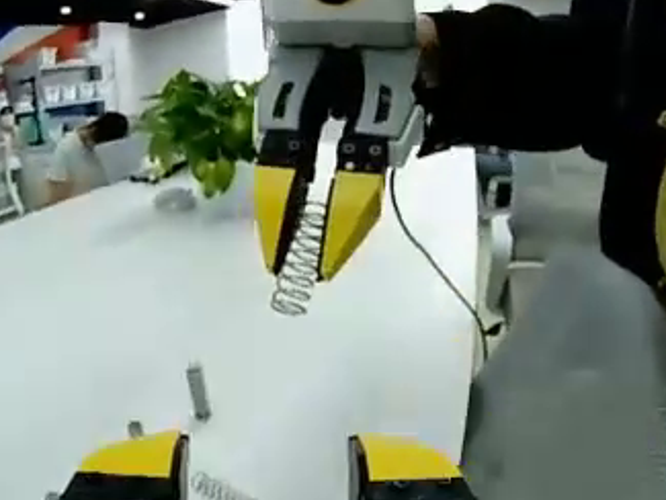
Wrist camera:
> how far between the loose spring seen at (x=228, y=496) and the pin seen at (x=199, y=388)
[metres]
approx 0.102 m
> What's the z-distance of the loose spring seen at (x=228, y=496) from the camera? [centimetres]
Maybe 27.6 cm.
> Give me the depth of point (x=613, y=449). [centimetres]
Maybe 19.5 cm.
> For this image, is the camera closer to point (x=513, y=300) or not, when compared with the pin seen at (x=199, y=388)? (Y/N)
N
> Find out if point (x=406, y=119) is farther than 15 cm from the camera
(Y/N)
Y
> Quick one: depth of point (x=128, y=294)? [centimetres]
The depth is 59.2 cm.
